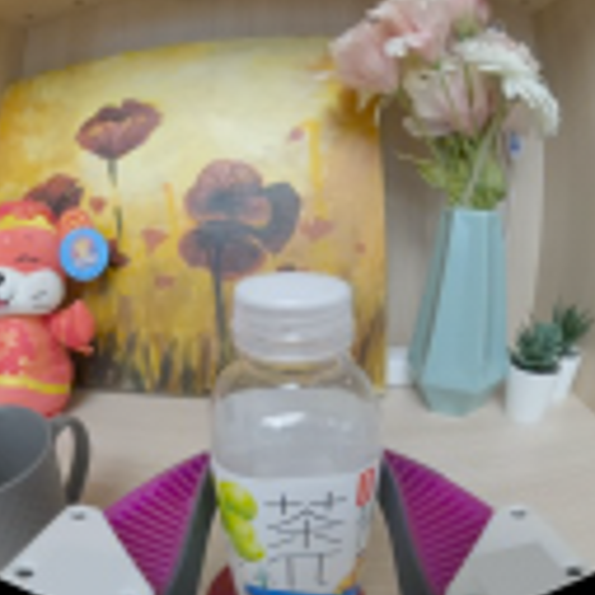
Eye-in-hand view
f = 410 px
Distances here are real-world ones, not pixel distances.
Q1. What's the spatial distance between pixel [325, 508] and pixel [583, 503]?
A1. ~258 mm

Q2. How far is pixel [564, 452] located from pixel [325, 250]?
A2. ~310 mm

Q3. Pixel [133, 185] is how far from pixel [344, 124]?
A3. ~233 mm

Q4. Report the depth value at pixel [583, 503].
A4. ~229 mm

